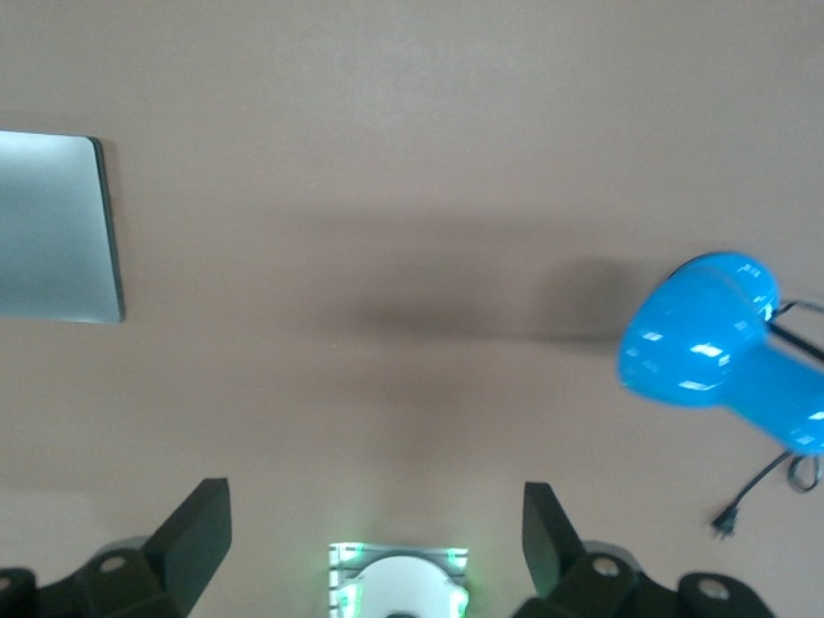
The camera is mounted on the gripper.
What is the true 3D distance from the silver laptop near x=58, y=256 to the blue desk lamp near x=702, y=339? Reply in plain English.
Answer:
About 0.65 m apart.
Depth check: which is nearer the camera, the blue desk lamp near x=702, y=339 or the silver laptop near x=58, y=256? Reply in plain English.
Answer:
The blue desk lamp is in front.
